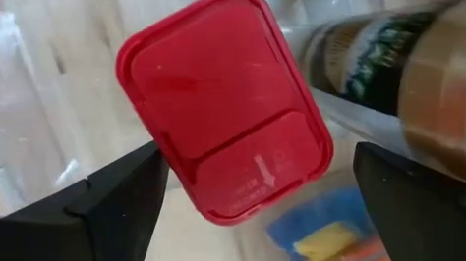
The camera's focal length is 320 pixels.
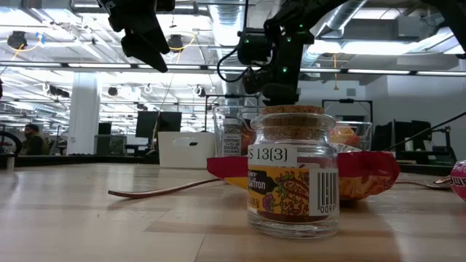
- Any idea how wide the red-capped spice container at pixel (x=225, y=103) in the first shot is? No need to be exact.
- approx. 0.04 metres
